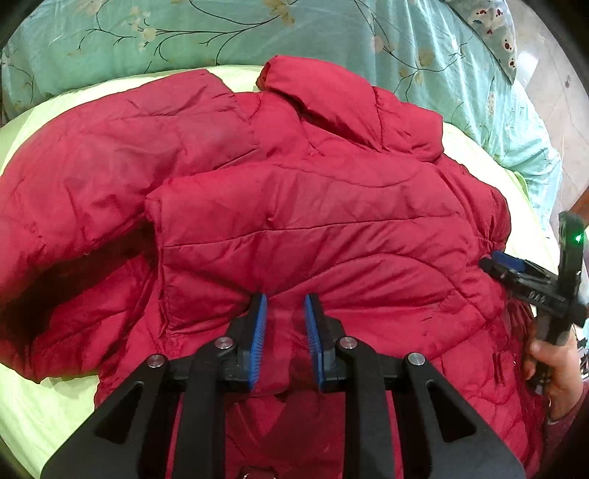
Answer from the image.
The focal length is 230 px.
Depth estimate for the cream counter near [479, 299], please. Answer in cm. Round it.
Cream counter not visible
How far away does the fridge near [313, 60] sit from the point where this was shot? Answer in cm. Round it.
No fridge visible
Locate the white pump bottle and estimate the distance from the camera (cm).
No white pump bottle visible
